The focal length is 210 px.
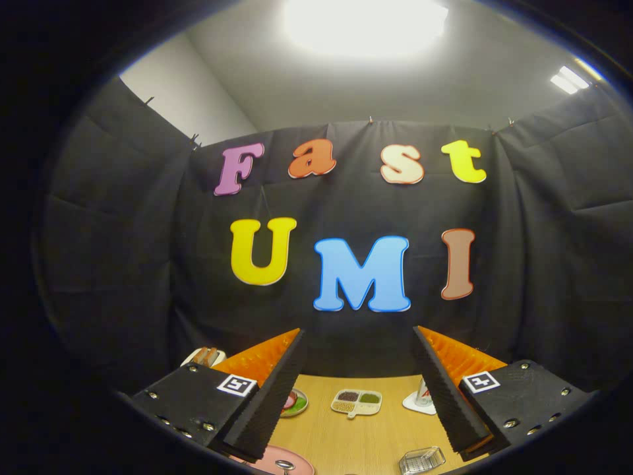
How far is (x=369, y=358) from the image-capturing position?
68.0cm

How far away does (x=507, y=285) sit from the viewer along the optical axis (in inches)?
21.78

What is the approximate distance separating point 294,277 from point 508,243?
86.1cm

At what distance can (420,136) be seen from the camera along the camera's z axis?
82.0 cm

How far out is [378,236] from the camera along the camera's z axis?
749mm

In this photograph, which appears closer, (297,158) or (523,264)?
(523,264)

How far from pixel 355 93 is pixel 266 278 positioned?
1.47 metres

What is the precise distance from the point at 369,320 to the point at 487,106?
181.2 centimetres

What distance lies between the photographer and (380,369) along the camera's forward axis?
26.21 inches

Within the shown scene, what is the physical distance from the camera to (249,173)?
0.93 meters

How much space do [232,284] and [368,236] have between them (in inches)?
23.33

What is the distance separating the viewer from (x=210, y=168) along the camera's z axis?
3.204 ft

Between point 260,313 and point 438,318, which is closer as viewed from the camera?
point 438,318

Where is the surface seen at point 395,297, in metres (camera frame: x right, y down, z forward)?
(0.271, 0.244, 0.685)

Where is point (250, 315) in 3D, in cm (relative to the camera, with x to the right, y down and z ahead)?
(-28.1, 35.3, 78.1)

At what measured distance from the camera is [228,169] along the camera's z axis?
95.9 centimetres

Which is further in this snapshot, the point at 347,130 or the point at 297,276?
the point at 347,130

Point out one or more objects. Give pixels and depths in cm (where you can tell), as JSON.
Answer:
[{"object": "clear glass", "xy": [421, 397]}, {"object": "small round dish", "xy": [297, 404]}, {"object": "divided tray", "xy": [356, 402]}, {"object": "spoon", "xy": [284, 466]}, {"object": "black cloth wall", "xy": [362, 198], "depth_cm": 79.5}, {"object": "bright lamp", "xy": [364, 27]}]
